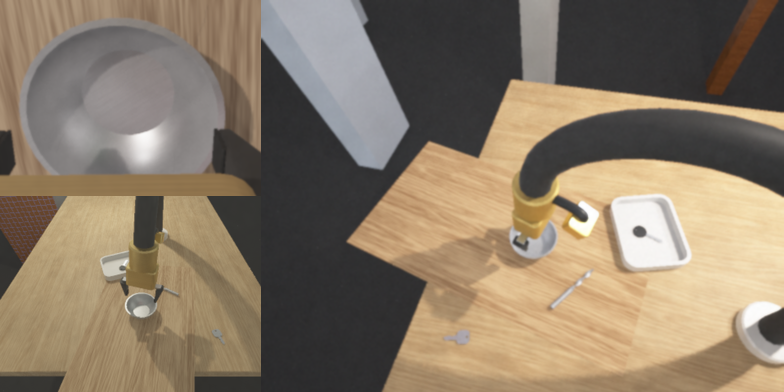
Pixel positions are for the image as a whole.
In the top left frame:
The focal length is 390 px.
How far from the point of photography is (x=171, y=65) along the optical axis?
0.611 ft

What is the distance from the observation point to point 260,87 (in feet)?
0.64

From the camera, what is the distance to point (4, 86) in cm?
20.7

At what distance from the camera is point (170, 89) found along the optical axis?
0.638 ft

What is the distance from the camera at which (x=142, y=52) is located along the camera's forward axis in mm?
188

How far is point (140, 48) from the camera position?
0.610 feet

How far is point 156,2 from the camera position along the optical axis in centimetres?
18.2
